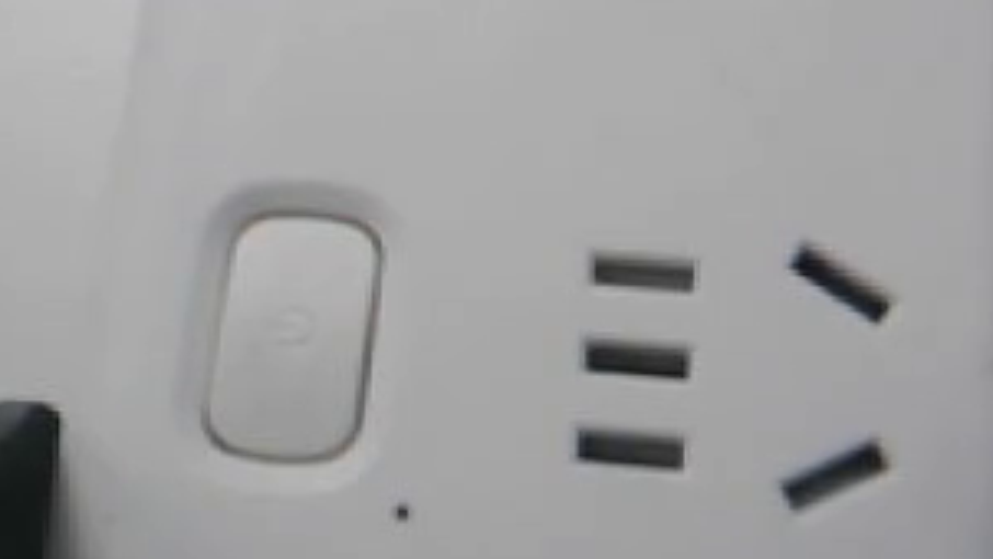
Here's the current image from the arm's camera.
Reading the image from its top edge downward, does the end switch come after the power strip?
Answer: Yes.
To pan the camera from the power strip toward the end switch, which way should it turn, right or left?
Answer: Left.
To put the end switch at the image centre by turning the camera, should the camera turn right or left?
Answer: Left.
